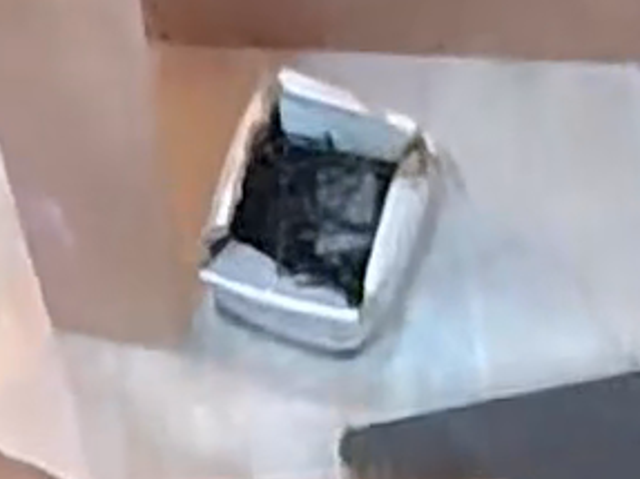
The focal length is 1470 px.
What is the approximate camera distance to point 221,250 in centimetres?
82.8

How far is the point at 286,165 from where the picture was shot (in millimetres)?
853

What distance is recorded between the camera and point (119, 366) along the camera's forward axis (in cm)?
88.8

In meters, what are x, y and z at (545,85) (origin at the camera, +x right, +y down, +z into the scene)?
(0.142, -0.097, 0.916)

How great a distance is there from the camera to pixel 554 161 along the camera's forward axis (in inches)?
35.52

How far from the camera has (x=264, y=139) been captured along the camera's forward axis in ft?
2.802

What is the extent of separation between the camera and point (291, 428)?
0.864 m

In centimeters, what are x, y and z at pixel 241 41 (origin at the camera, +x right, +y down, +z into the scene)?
(-5.0, -12.7, 94.2)

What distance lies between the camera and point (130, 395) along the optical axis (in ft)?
2.902

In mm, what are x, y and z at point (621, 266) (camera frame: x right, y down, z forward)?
(181, 17, 877)

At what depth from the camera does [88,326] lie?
87.4 centimetres

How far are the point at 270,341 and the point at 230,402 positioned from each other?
0.041m

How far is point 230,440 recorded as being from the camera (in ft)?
2.848
